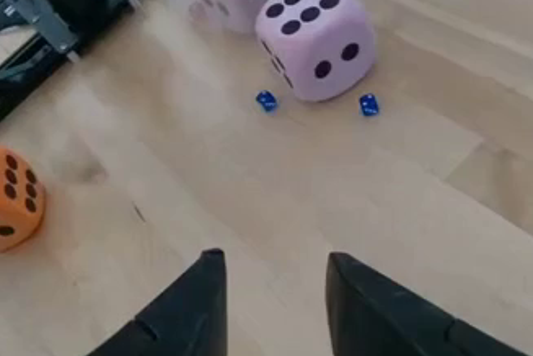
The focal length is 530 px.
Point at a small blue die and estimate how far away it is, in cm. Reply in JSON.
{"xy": [370, 106], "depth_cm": 45.4}
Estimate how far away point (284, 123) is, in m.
0.492
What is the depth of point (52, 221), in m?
0.551
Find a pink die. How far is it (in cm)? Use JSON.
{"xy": [317, 33], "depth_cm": 42.6}
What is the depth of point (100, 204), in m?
0.534
